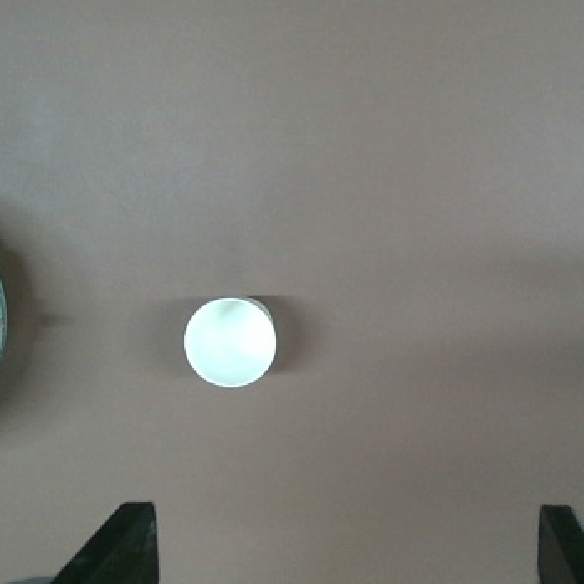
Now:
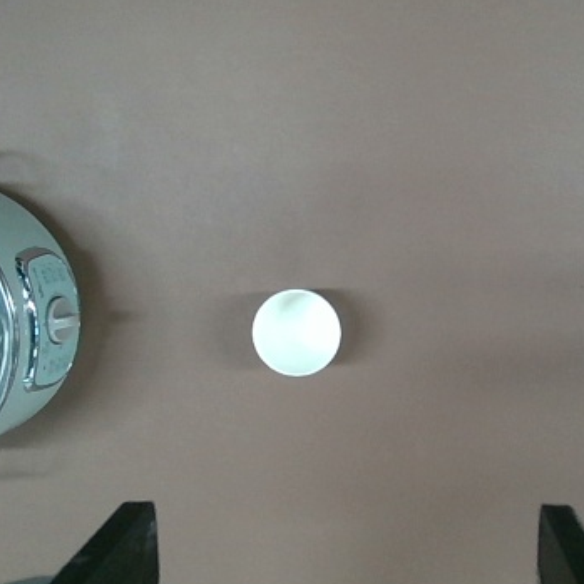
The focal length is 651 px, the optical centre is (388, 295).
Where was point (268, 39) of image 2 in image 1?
[210, 35]
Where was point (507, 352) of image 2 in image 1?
[452, 363]
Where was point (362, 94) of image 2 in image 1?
[307, 96]
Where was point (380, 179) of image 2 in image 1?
[324, 184]
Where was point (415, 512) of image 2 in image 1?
[355, 524]
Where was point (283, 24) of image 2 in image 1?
[226, 20]
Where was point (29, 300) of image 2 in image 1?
out of view
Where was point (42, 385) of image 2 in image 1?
out of view
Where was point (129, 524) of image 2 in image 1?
on the gripper
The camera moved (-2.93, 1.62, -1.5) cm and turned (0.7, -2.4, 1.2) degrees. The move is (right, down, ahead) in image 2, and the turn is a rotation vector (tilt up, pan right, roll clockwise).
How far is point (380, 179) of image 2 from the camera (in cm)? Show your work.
Same point in image 1: (324, 184)
Lens distortion: small
Corrected for the turn = (324, 184) rotated by (-0.7, 2.4, -1.2) degrees = (349, 194)
Parallax in x = 349 - 380 = -31 px
Pixels from centre = 349 - 388 = -39 px
Depth = (focal length * move right - pixels from centre * move ahead) / parallax = (651 * (-2.93) - (-39) * (-1.5)) / (-31) = (-1907.43 - 58.5) / (-31) = -1965.93 / (-31) = 63.4 cm
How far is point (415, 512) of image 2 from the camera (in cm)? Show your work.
Same point in image 1: (355, 524)
Lens distortion: small
Corrected for the turn = (355, 524) rotated by (-0.7, 2.4, -1.2) degrees = (387, 533)
Parallax in x = 387 - 415 = -28 px
Pixels from centre = 387 - 388 = -1 px
Depth = (focal length * move right - pixels from centre * move ahead) / parallax = (651 * (-2.93) - (-1) * (-1.5)) / (-28) = (-1907.43 - 1.5) / (-28) = -1908.93 / (-28) = 68.2 cm
